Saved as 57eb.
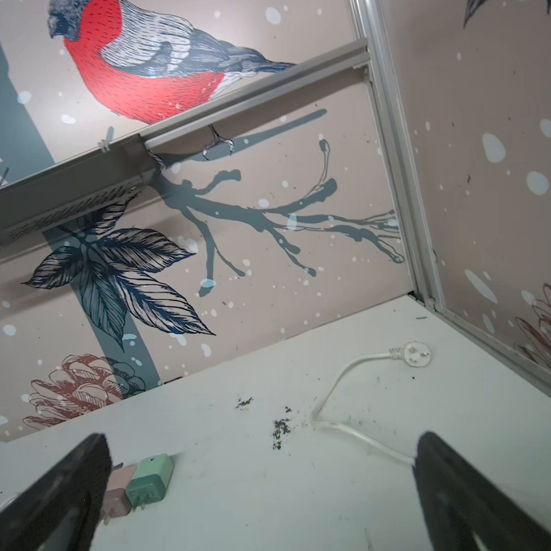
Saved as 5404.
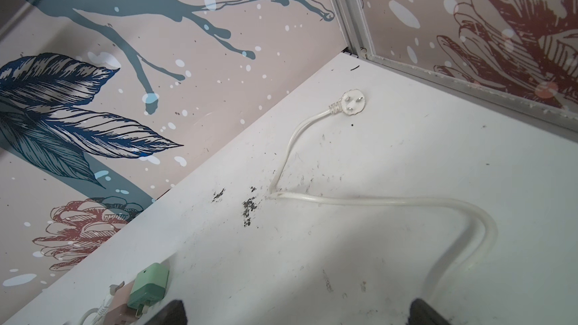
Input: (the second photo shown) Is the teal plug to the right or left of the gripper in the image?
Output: left
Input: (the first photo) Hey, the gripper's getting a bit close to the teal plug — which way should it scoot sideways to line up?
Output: left
